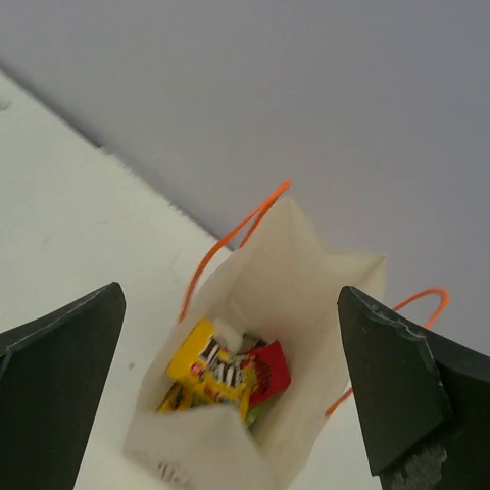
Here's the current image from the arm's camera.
Distance from the fingertips to the bear-printed paper bag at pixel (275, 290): two hundred sixty-five millimetres.
